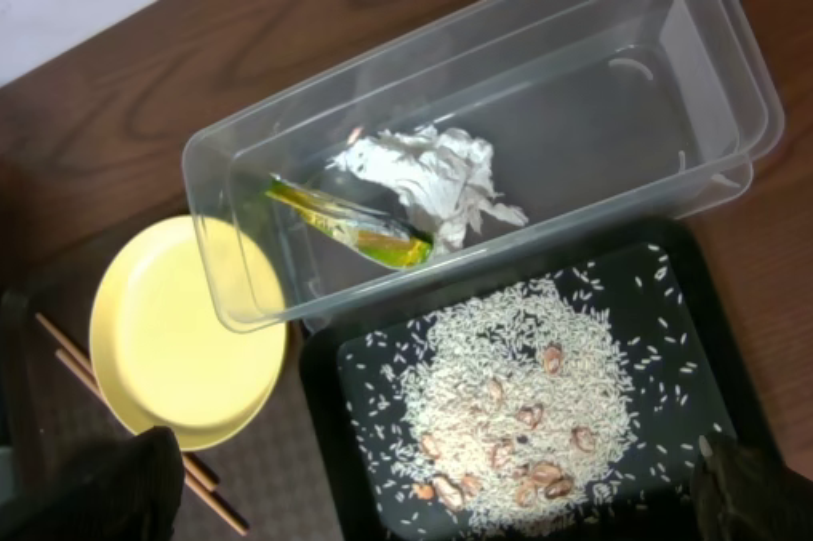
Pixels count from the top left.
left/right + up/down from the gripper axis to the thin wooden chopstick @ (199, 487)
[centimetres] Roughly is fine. left 19 cm / down 25 cm
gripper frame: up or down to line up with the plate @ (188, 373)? down
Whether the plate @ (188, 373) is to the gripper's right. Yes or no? no
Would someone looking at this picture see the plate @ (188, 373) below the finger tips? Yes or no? no
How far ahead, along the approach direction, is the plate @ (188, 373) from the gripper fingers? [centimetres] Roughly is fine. 29 cm
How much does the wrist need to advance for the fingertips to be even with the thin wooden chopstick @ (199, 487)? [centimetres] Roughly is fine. 24 cm
